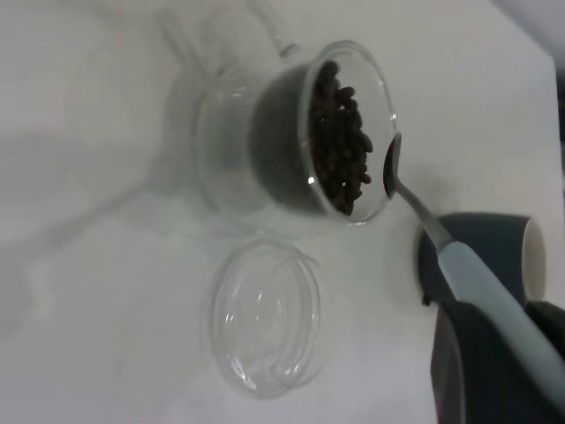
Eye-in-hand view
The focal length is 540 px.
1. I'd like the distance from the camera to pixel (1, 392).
8.2 inches.
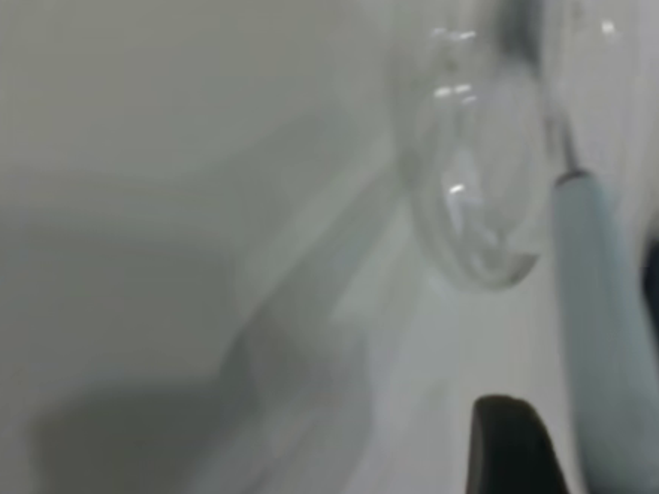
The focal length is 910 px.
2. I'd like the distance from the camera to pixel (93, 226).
3.9 inches.
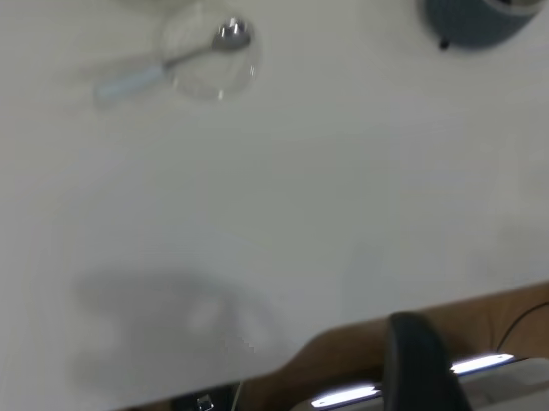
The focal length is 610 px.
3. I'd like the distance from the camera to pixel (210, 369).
20.1 inches.
